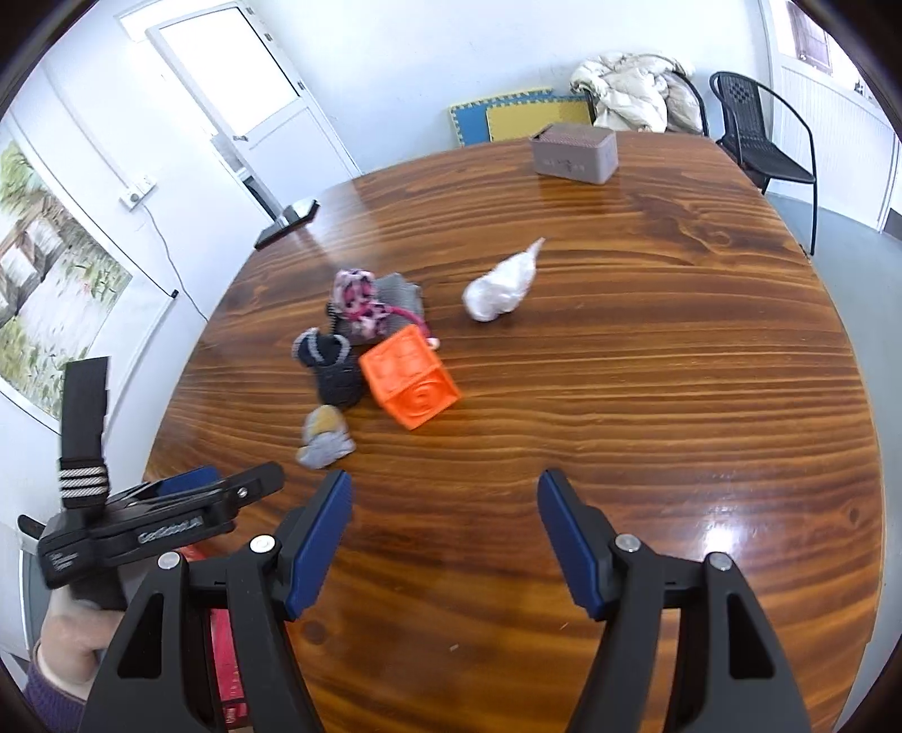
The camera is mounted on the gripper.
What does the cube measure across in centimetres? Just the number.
5.1
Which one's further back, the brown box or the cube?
brown box
